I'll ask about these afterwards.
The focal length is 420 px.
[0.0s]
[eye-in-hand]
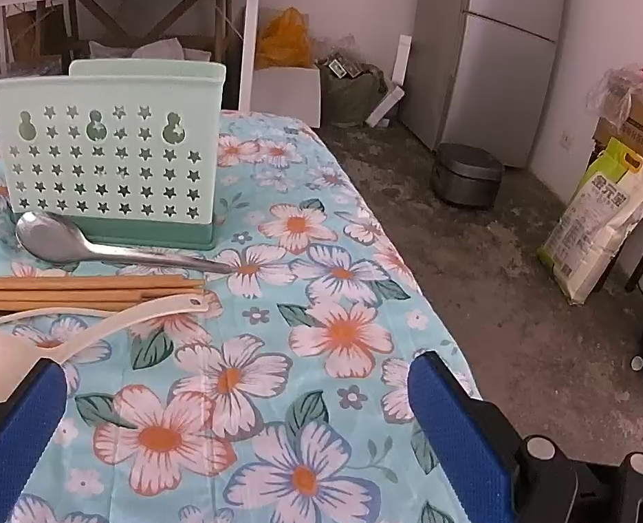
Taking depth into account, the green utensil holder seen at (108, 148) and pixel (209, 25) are 7 ft apart.
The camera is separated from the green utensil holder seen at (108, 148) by 1 ft.
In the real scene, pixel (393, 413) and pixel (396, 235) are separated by 4 ft, point to point.
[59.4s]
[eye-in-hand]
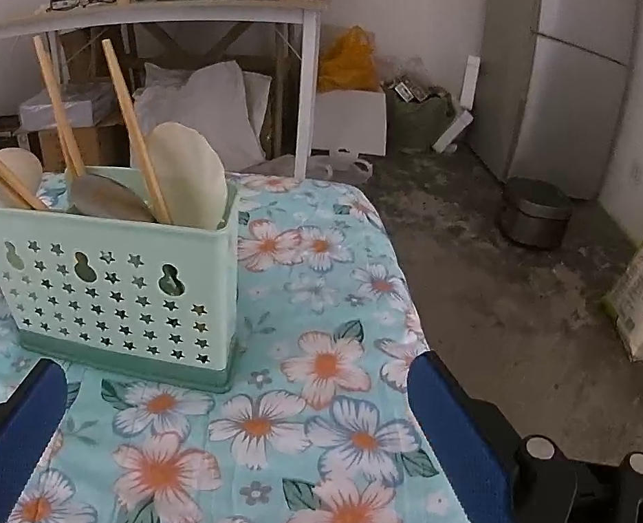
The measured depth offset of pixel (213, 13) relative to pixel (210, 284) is 2 ft.
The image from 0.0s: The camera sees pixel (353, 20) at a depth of 7 ft.
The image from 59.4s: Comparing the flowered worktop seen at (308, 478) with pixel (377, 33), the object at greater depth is pixel (377, 33).
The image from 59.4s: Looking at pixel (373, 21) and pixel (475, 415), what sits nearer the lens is pixel (475, 415).
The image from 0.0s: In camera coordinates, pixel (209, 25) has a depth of 6 ft.
